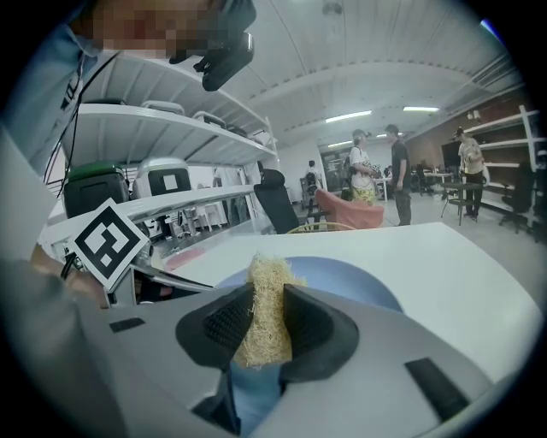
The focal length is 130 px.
farther from lens, the surface at (221, 227) or the surface at (283, 166):
The surface at (283, 166)
the surface at (275, 334) distance from lens:
10 centimetres
direct distance the surface at (275, 334)–the surface at (297, 144):
560 centimetres
the surface at (206, 109) range from camera:
90 centimetres
lens-to-surface at (254, 105) distance:
200 centimetres
distance camera to the surface at (297, 144):
459 centimetres
the surface at (322, 298) depth estimate:
8 centimetres
